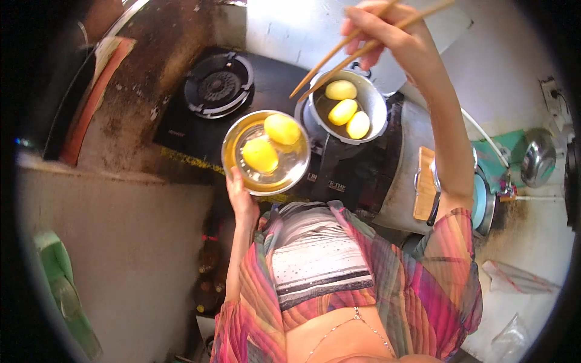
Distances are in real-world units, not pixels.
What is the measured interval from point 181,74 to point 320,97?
54.6 centimetres

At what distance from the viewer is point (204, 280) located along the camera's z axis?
1.005 metres

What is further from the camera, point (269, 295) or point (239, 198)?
point (239, 198)

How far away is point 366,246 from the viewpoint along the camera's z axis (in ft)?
0.770

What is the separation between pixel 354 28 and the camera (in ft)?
0.434

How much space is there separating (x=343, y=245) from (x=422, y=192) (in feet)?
1.761

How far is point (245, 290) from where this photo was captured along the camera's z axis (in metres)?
0.219

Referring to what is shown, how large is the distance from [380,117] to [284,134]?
282mm

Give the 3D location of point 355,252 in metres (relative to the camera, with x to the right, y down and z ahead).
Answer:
(0.075, 0.090, 0.225)

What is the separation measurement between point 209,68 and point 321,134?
493 mm

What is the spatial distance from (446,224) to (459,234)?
28 millimetres

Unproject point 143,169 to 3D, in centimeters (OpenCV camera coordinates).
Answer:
(-60.5, -5.9, 54.0)

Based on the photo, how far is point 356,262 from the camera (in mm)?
214

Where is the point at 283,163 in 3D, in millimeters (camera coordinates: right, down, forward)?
(-35, -51, 436)

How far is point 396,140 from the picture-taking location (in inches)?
24.06

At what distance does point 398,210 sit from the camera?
0.584 m

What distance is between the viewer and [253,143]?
0.365 m

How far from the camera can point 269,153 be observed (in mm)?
374

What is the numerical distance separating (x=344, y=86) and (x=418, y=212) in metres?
0.508
